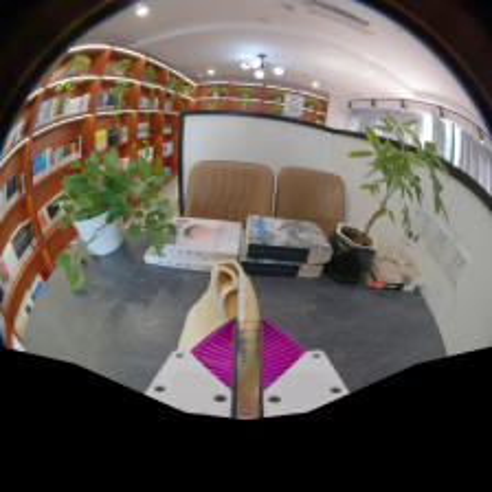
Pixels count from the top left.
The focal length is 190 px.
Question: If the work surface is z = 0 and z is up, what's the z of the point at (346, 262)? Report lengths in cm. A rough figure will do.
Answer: 6 centimeters

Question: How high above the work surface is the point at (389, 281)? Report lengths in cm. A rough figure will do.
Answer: 3 centimeters

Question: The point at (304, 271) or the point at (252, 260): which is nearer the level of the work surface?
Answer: the point at (304, 271)

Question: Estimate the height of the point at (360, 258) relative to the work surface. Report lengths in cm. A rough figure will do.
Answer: 8 centimeters

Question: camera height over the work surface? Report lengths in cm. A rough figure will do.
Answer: 33 centimeters

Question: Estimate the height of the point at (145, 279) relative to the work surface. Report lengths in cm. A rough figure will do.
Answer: 0 centimeters

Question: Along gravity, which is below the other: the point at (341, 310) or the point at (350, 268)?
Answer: the point at (341, 310)

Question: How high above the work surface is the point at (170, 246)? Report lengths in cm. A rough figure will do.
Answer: 5 centimeters

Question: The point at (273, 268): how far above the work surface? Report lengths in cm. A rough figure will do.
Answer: 2 centimeters

